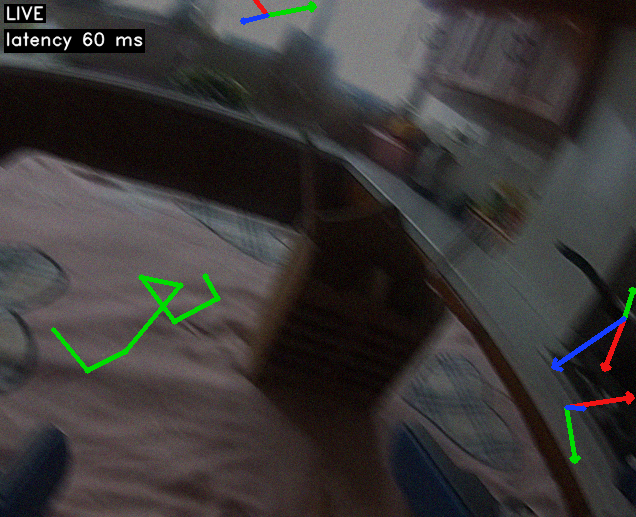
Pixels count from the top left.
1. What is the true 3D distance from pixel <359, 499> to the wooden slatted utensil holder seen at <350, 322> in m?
Just about 0.148 metres.
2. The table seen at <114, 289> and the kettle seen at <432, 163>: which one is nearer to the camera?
Looks like the table.
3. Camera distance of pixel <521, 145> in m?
It's roughly 1.428 metres from the lens.
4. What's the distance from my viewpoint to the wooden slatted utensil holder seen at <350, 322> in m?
Looks like 0.343 metres.
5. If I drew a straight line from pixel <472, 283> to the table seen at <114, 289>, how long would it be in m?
I get 0.704 metres.
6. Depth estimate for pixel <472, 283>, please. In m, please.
Maybe 0.830 metres.
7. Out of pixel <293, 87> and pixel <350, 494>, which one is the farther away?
Probably pixel <293, 87>.
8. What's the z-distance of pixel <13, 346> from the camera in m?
Maybe 0.243 metres.
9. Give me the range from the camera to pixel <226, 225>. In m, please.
0.621 metres, roughly.
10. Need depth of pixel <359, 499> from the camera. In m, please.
It's about 0.290 metres away.
